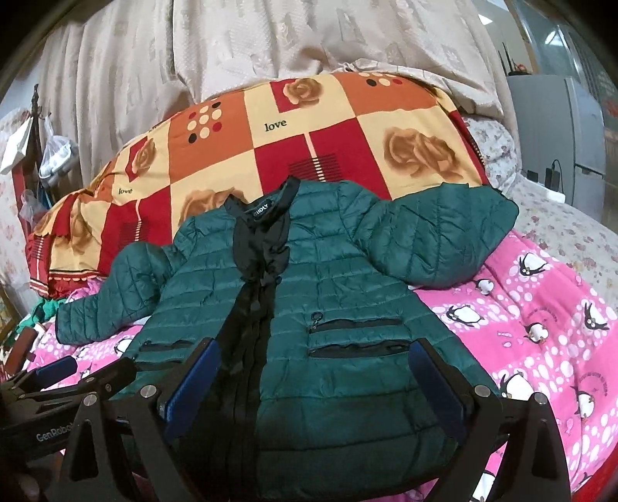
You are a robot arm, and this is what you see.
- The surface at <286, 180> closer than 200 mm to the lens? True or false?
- False
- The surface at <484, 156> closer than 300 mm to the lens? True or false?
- False
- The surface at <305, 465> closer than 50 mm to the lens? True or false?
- False
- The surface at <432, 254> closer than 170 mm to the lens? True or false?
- False
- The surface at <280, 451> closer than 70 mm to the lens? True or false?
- False
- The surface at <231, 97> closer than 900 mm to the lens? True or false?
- True
